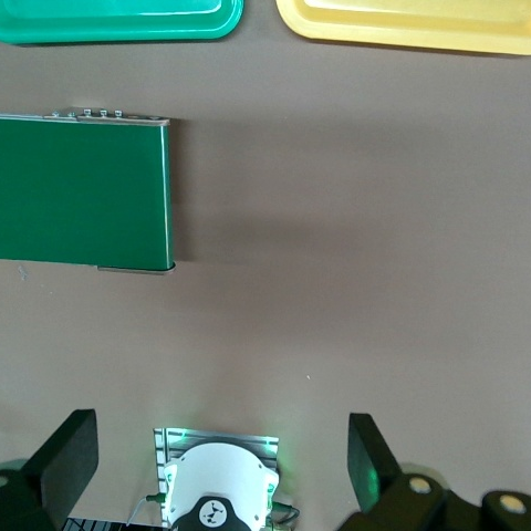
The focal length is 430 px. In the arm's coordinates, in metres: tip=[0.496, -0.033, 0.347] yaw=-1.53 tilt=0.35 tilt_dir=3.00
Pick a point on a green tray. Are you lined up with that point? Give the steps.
Green tray: at (12, 21)
Spot straight below the gripper: (261, 181)
Gap right in the image ≈ -0.240 m
Gap up in the image ≈ 0.160 m
Image right, in the arm's axes = (cos(yaw), sin(yaw)) = (cos(-1.53), sin(-1.53)) = (0.041, -0.999)
Image up, in the arm's axes = (-sin(yaw), cos(yaw)) = (0.999, 0.041)
Move = gap right · image right + gap up · image up = -0.240 · (0.041, -0.999) + 0.160 · (0.999, 0.041) = (0.150, 0.246) m
New position = tip + move = (0.496, -0.033) + (0.150, 0.246) = (0.646, 0.213) m
Distance to move = √(0.150² + 0.246²) = 0.288 m
Lined up (within 0.02 m)? 0.288 ≥ 0.02, so no
